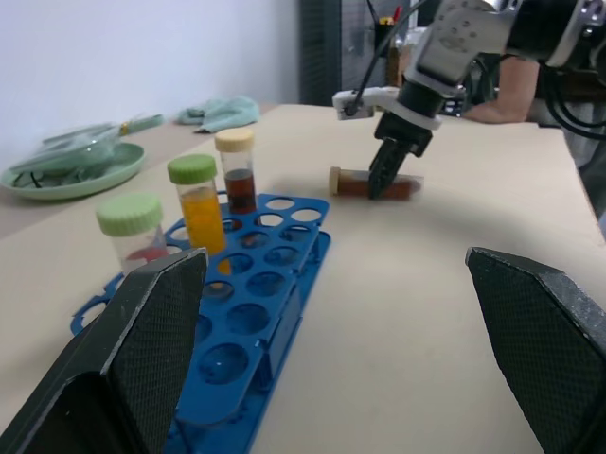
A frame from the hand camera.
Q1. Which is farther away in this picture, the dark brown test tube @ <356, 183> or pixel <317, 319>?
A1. the dark brown test tube @ <356, 183>

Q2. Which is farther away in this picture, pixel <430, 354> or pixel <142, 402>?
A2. pixel <430, 354>

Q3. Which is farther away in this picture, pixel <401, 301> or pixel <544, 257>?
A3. pixel <544, 257>

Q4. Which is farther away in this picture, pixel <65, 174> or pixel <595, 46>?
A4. pixel <65, 174>

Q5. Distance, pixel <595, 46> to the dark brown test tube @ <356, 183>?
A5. about 24.9 cm

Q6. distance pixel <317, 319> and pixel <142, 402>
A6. about 22.6 cm

